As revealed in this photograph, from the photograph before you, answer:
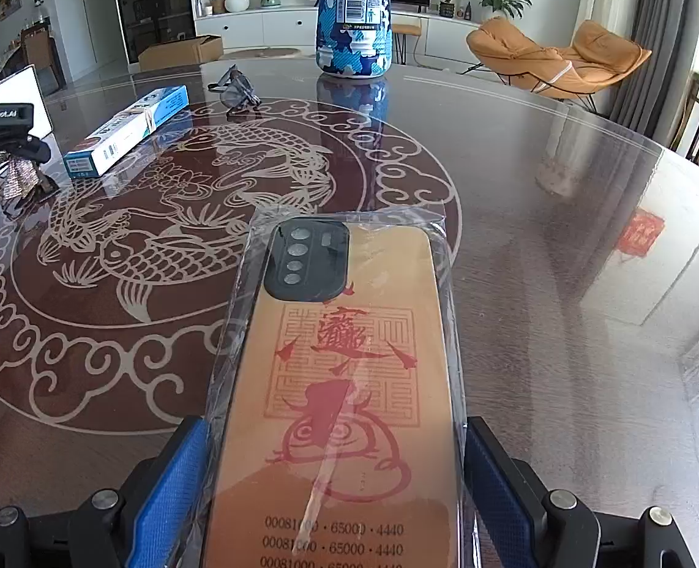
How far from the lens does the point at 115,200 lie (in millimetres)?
212

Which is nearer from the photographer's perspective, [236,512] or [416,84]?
[236,512]

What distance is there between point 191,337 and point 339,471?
3.36 inches

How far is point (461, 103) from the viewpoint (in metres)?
0.346

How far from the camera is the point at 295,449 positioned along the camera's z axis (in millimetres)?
91

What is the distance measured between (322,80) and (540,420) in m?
0.394

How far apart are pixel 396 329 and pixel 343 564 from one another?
72 millimetres

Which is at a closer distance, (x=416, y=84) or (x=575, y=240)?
(x=575, y=240)

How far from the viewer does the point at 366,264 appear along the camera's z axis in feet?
0.453

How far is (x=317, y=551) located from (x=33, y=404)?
0.135 metres

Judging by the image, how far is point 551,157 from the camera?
27.6cm

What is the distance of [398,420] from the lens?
98 mm

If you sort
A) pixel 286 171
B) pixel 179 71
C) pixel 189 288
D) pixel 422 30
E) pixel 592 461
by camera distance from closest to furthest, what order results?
pixel 592 461
pixel 189 288
pixel 286 171
pixel 179 71
pixel 422 30

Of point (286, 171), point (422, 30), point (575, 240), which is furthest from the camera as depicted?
point (422, 30)

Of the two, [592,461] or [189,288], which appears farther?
[189,288]

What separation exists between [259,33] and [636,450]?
10.158 ft

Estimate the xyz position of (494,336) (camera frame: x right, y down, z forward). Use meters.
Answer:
(0.060, 0.021, 0.147)

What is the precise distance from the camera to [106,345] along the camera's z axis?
0.136 meters

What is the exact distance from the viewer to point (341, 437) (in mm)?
94

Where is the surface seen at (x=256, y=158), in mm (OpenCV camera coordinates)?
(-62, -87, 243)

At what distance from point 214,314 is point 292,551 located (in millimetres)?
102

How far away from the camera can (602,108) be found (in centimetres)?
184.9

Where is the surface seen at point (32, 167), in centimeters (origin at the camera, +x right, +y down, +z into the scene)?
(-24.3, -10.0, 20.5)
